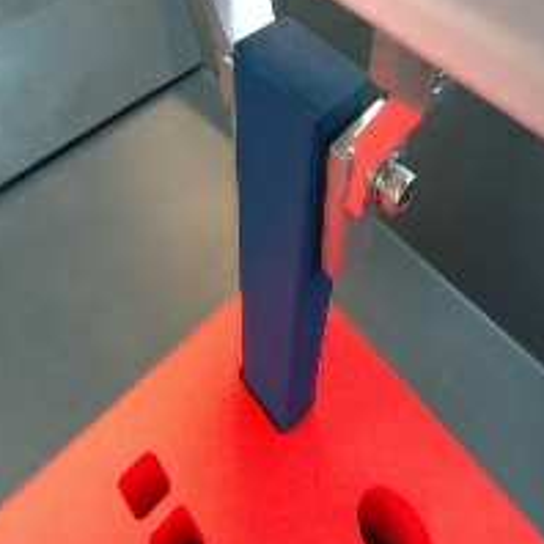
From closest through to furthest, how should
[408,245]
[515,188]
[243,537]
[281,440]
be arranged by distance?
[243,537]
[281,440]
[515,188]
[408,245]

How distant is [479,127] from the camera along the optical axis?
0.890 ft

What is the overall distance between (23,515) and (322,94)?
179mm

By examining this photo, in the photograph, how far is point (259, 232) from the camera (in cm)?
14.5

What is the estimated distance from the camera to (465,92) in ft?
0.89

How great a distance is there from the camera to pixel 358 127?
113 millimetres

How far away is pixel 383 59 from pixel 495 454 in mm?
222

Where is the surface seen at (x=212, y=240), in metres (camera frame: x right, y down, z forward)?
(-0.044, -0.018, 0.325)

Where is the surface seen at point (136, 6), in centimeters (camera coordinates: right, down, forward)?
(-12.4, -18.2, 39.8)

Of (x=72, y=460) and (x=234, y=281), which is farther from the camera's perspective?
(x=234, y=281)

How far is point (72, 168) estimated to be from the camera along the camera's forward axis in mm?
356

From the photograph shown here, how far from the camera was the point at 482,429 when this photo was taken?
10.24 inches

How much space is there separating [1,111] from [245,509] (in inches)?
12.04

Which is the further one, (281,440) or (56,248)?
(56,248)

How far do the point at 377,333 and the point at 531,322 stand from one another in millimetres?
102

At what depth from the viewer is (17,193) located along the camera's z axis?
1.119ft

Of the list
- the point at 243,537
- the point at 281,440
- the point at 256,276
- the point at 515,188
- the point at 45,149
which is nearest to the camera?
the point at 256,276

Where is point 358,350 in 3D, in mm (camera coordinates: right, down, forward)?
(46, 31, 227)

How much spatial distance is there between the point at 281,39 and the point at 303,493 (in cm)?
14.2

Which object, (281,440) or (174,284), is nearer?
(281,440)

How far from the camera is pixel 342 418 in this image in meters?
0.21

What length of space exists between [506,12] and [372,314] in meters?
0.24

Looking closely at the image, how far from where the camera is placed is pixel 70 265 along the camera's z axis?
0.31m
